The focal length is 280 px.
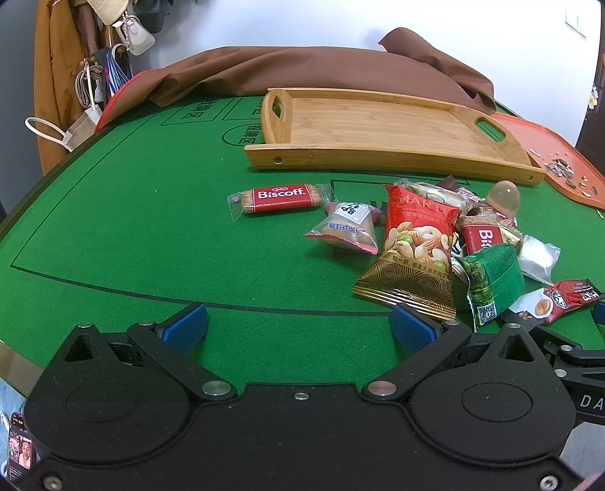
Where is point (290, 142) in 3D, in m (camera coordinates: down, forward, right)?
(-0.107, 0.301, -0.013)

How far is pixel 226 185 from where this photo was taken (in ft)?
0.84

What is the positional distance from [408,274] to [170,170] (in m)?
0.26

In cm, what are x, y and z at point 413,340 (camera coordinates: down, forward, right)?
(4.6, 11.4, 5.0)

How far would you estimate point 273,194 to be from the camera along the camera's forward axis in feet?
0.75

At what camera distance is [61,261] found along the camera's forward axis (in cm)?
18.0

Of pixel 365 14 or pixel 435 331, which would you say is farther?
pixel 365 14

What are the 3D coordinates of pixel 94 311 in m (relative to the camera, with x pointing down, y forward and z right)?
(0.050, 0.149, -0.141)

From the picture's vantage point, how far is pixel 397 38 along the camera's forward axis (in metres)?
0.62

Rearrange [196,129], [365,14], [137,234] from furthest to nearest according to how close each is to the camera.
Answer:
[365,14]
[196,129]
[137,234]

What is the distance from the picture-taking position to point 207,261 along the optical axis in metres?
0.19

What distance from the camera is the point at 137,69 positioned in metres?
0.89

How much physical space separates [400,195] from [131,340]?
16.8 centimetres

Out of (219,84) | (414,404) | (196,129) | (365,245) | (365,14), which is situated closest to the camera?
(414,404)

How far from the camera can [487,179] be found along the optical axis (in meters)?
0.28

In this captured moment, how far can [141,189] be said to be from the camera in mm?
256

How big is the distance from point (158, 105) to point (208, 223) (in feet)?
1.40

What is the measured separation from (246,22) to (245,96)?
59.2cm

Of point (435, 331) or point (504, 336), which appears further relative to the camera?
point (435, 331)

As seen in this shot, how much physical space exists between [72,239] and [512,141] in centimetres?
54.7

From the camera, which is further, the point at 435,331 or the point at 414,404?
the point at 435,331

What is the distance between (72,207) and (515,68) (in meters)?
1.42

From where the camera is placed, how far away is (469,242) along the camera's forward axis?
173mm
